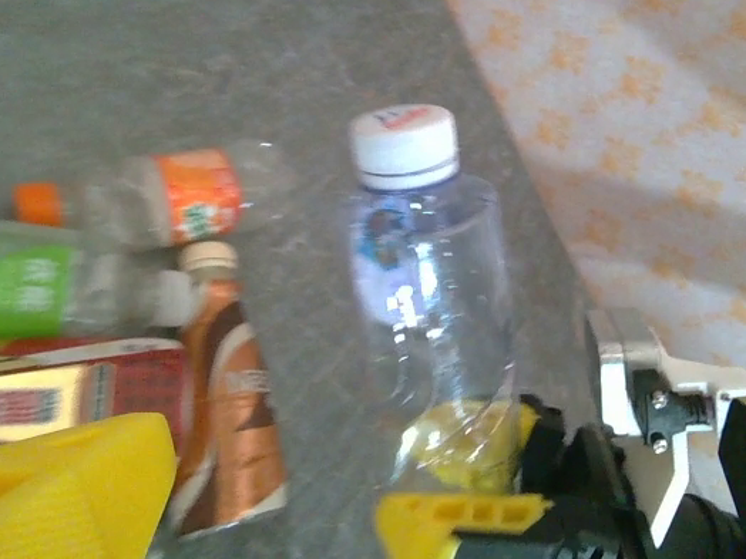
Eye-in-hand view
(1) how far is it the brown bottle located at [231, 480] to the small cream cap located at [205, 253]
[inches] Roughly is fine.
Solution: 5 inches
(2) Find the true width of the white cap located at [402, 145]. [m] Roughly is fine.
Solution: 0.03 metres
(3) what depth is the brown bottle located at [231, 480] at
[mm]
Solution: 282 millimetres
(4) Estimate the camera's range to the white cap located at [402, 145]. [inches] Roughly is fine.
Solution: 7 inches
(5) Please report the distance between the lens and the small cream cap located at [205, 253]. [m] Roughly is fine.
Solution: 0.35 metres
